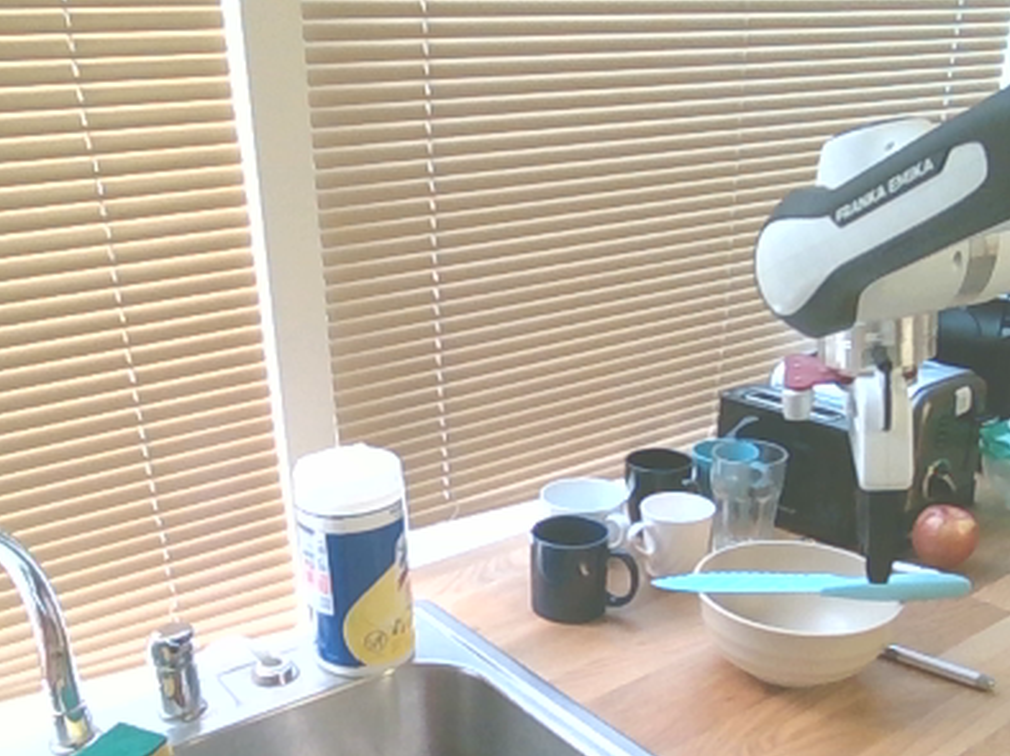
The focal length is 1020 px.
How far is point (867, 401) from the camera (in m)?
0.74
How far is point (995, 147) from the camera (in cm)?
50.5
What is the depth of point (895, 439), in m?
0.74
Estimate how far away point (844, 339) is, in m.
0.78
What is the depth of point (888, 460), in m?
0.74
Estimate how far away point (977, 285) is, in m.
0.67
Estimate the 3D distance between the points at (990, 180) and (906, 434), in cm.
25.8
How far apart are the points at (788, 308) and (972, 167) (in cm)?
16.9
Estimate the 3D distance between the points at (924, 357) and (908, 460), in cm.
9.3
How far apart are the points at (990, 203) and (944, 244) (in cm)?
5.1
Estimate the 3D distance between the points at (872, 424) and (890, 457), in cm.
2.8
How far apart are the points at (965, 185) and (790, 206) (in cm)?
14.7
